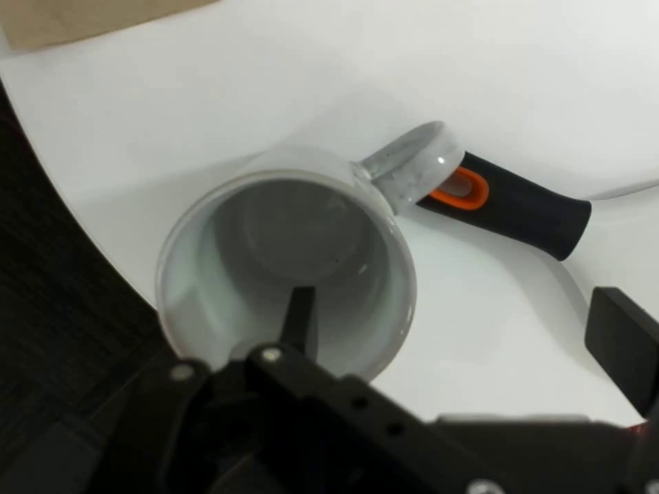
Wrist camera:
### Please determine how far apart the surface at <148, 349> and the surface at <87, 277> are. (in mm)
~199 millimetres.

### the surface at <275, 330> vs the surface at <474, 119>, which is further away
The surface at <474, 119>.

### The surface at <198, 280> and the surface at <87, 277>: which is further from the camera?
The surface at <87, 277>.

### Tell me how far into the scene the surface at <148, 349> sits, measured from the camera. (in mm)
~1118 millimetres.

